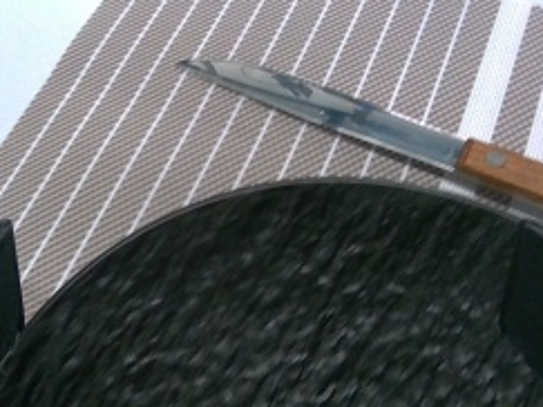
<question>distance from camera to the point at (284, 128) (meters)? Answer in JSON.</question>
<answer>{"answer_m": 0.179}</answer>
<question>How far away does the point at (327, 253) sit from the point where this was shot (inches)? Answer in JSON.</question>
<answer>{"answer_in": 5.6}</answer>
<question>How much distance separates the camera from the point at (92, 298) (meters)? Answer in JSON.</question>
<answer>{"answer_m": 0.130}</answer>
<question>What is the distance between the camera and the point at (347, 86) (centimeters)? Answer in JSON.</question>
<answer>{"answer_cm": 18.7}</answer>
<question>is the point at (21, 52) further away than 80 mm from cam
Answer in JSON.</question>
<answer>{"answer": true}</answer>
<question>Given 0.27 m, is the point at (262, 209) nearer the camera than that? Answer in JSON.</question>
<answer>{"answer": true}</answer>
